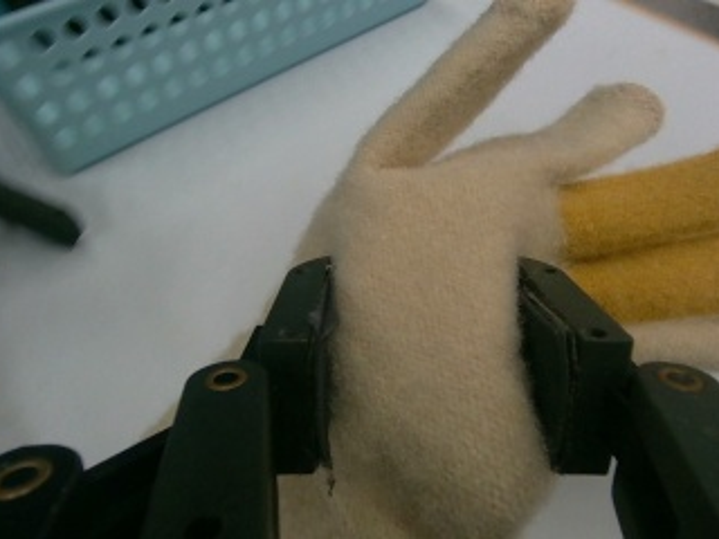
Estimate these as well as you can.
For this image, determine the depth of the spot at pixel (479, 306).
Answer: roughly 81 millimeters
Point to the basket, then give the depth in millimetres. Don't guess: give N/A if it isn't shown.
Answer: (160, 55), 254 millimeters
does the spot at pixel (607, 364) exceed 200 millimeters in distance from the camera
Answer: no
